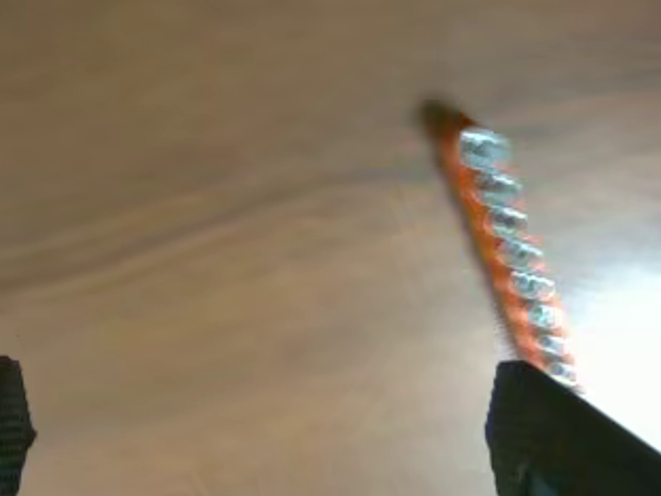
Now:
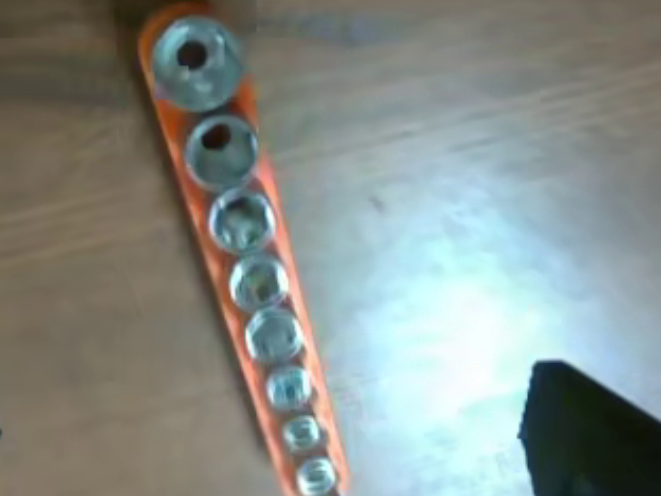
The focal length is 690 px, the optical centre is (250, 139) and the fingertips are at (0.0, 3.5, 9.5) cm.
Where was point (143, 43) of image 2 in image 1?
[446, 146]
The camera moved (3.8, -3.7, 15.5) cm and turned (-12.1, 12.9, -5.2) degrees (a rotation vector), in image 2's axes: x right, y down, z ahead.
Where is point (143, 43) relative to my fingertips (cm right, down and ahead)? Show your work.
In image 1: (446, 146)
Lens distortion: small
Without the rotation = (446, 146) rotated by (12.1, -12.9, 5.2) degrees = (292, 11)
Disparity in x = 292 - 143 = 149 px
Pixels from centre = 292 - 250 = 42 px
Depth = (focal length * move right - pixels from centre * move ahead) / disparity = (690 * 3.8 - 42 * 15.5) / 149 = (2622 - 651) / 149 = 1971 / 149 = 13.2 cm
Right of the camera = (x - centre x) * depth / focal length = (143 - 250) * 13.2 / 690 = -2.0 cm
Down from the camera = (y - centre y) * depth / focal length = (43 - 139) * 13.2 / 690 = -1.8 cm
From the fingertips = (right, down, depth) - fingertips = (-2.0, -1.8, 13.2) - (0.0, 3.5, 9.5) = (-2.0, -5.3, 3.7) cm
If I closed now, would that point be between the fingertips? no
